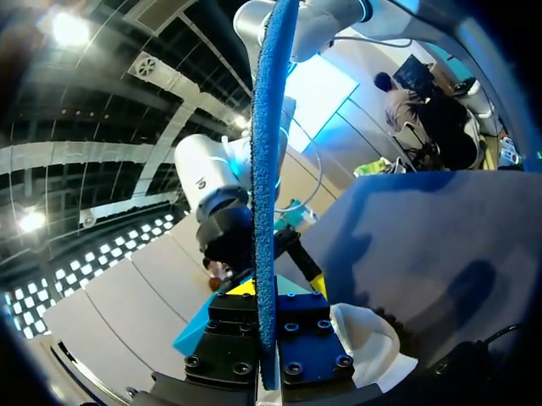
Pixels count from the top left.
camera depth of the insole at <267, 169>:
0.05 m
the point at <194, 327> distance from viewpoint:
0.56 m
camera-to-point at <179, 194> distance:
6.62 m
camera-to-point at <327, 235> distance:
0.66 m
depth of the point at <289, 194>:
2.33 m
